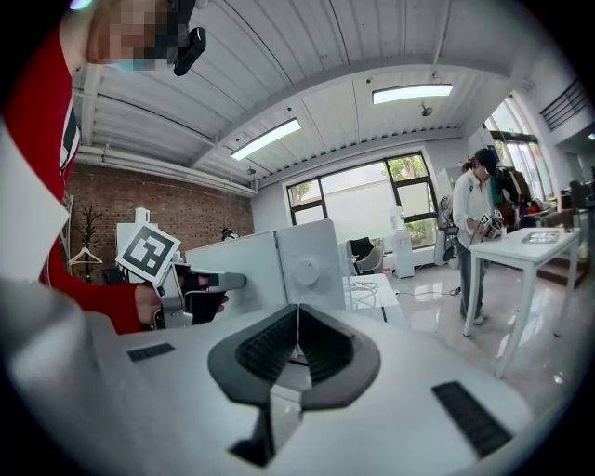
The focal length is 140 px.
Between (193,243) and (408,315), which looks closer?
(408,315)

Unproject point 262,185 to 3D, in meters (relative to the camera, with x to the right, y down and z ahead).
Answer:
(-0.985, -1.400, 3.661)

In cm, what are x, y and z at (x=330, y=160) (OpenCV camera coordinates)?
(71.6, -171.5, 289.6)

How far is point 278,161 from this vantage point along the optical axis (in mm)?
2940

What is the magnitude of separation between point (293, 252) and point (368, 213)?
319.8 centimetres

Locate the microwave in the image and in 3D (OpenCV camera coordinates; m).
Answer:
(278, 271), at (-0.032, 0.055, 0.221)

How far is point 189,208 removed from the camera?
90.60 inches

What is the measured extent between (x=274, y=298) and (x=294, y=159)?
3.333 m

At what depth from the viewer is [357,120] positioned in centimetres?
191.2

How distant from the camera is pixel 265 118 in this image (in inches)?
67.09

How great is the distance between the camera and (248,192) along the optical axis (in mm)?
3571

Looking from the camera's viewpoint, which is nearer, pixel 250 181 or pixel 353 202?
pixel 353 202

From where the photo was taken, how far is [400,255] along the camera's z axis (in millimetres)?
2295

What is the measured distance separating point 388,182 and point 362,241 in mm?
1526

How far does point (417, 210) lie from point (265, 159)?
351.1 centimetres

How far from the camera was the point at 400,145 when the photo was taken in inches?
92.43

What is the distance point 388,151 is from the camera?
2469 mm

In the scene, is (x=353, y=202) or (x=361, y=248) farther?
(x=353, y=202)
